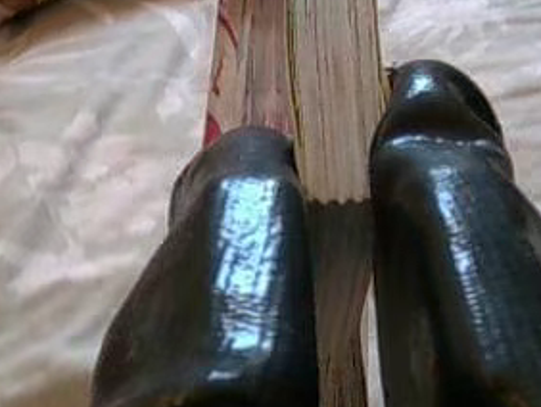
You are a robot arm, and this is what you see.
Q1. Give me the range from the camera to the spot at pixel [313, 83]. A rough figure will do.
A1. 3 inches

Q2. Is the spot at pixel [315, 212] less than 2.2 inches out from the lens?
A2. No

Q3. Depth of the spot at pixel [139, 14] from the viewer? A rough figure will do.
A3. 24 inches

